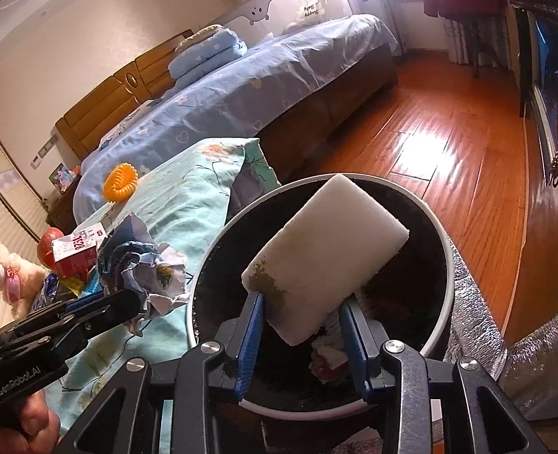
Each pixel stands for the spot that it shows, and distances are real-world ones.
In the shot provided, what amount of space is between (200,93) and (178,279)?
0.736m

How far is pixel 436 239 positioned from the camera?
5.92 inches

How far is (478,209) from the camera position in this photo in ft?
2.037

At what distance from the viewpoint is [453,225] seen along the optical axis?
63.3cm

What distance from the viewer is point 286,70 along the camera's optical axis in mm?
809

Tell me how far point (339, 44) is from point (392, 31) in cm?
114.4

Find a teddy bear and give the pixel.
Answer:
(10,275)

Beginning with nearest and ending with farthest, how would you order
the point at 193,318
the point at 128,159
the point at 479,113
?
the point at 193,318
the point at 128,159
the point at 479,113

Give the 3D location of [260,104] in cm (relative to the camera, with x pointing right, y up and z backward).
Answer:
(-6.6, 40.5, -78.8)

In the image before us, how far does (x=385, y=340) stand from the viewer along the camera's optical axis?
79mm

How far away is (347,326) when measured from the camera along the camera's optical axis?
9.5cm

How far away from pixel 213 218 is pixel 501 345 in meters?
0.438

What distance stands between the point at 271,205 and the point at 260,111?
0.653m

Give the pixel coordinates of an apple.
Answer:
(47, 244)

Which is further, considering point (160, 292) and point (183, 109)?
point (183, 109)

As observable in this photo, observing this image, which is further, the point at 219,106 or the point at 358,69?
the point at 358,69

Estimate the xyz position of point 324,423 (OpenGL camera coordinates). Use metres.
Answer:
(0.026, -0.121, -0.123)

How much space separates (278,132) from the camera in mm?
894

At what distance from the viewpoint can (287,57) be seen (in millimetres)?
819
